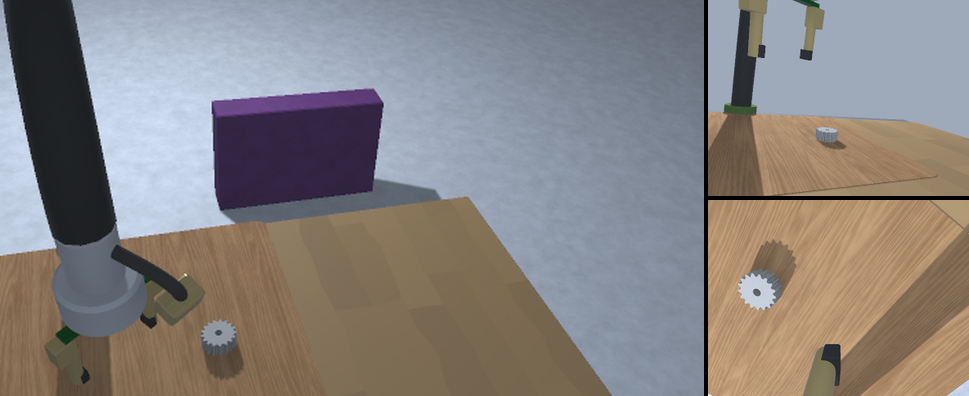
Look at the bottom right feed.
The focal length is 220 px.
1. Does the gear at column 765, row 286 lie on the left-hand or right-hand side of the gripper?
Left
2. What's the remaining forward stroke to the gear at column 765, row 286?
0.148 m
